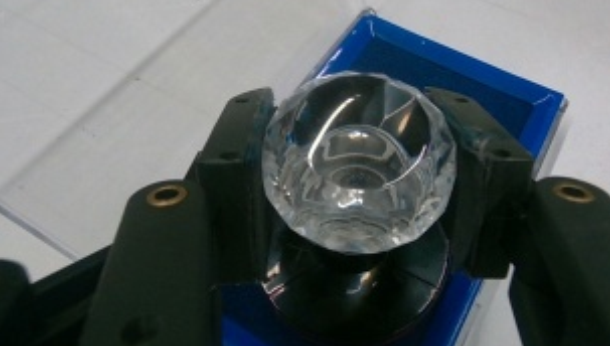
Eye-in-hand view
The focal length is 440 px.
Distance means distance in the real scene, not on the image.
1. Between pixel (518, 294) and pixel (47, 190), how far is it? A rough figure will do. Answer in a sentence.
I get 16 centimeters.
2. What depth does the camera see pixel (552, 161) at? A rough figure will do. Tell me briefly.
16 centimeters or so.
3. am i right that pixel (518, 294) is further from camera than pixel (47, 190)
Return a boolean.
false
